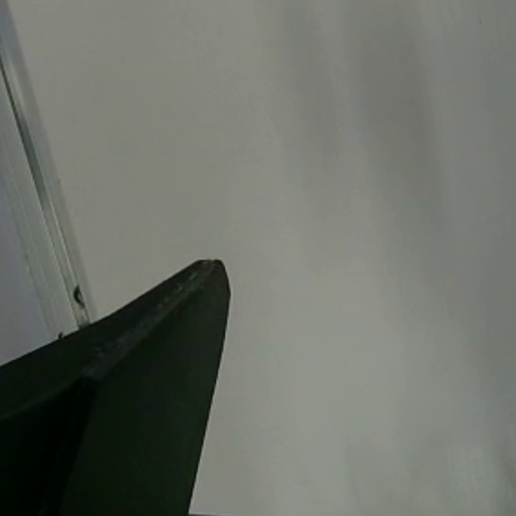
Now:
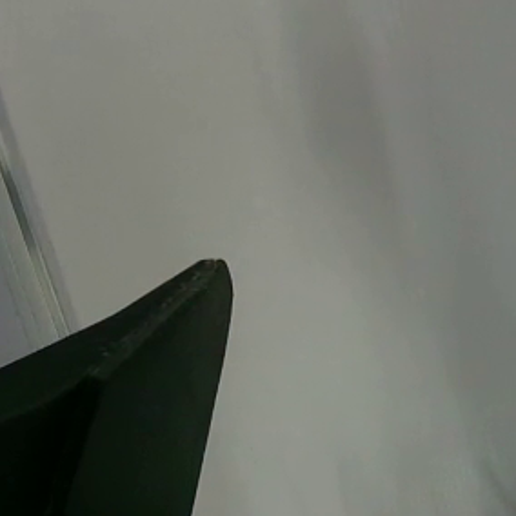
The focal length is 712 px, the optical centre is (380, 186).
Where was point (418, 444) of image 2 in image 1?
[434, 433]
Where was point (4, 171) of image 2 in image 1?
[23, 127]
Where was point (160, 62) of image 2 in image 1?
[186, 22]
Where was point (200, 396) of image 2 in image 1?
on the gripper
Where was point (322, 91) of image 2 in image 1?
[355, 62]
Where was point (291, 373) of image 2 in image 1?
[307, 352]
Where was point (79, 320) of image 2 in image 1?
[94, 283]
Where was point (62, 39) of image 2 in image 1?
out of view
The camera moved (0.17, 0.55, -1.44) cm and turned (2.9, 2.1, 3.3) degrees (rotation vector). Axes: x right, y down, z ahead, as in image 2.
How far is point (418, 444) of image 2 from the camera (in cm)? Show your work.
In image 1: (434, 433)
Lens distortion: small
Without the rotation = (434, 433) rotated by (-2.9, -2.1, -3.3) degrees = (424, 471)
Shift in y = 471 - 444 = 27 px
Pixels from centre = 471 - 186 = 285 px
Depth = (focal length * move down - pixels from centre * move ahead) / shift = (712 * 0.55 - 285 * (-1.44)) / 27 = (391.6 - (-410.4)) / 27 = 802 / 27 = 29.7 cm
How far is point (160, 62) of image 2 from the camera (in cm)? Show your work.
In image 1: (186, 22)
Lens distortion: small
Without the rotation = (186, 22) rotated by (-2.9, -2.1, -3.3) degrees = (152, 70)
Shift in x = 152 - 160 = -8 px, too small to triangulate
Depth ~ 27.8 cm
